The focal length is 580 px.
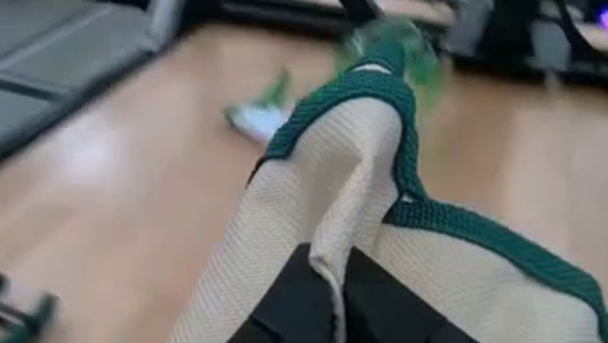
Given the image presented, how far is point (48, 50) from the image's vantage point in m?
2.60

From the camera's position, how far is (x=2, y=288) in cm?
33.2

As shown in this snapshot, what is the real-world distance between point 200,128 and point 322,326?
1.466 feet

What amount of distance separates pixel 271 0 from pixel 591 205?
17.67 inches

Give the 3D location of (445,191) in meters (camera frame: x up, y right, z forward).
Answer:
(-0.015, 0.107, 0.445)

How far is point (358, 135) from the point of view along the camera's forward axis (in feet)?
0.40

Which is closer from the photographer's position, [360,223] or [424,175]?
[360,223]

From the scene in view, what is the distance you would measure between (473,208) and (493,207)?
1.5 cm

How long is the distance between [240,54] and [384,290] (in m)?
0.58

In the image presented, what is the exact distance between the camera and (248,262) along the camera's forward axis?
0.392 feet

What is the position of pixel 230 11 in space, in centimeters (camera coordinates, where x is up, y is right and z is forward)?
(19.6, -9.1, 70.5)

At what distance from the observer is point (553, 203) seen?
0.44 m

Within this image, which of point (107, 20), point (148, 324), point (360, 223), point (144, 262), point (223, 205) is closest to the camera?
point (360, 223)

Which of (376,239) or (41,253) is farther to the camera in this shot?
(41,253)

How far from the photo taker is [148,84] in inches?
22.64

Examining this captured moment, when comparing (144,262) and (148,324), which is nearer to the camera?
(148,324)

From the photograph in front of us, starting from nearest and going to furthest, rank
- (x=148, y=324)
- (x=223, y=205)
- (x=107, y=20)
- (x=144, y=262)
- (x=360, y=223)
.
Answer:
(x=360, y=223)
(x=148, y=324)
(x=144, y=262)
(x=223, y=205)
(x=107, y=20)

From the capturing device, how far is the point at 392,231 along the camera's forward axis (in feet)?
0.42

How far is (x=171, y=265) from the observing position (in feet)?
1.20

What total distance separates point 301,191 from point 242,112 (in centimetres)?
38.3

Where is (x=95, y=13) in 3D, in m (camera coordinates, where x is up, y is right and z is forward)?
(0.836, -1.105, 3.006)

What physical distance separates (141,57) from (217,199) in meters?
0.27

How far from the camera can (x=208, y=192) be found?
0.43 meters
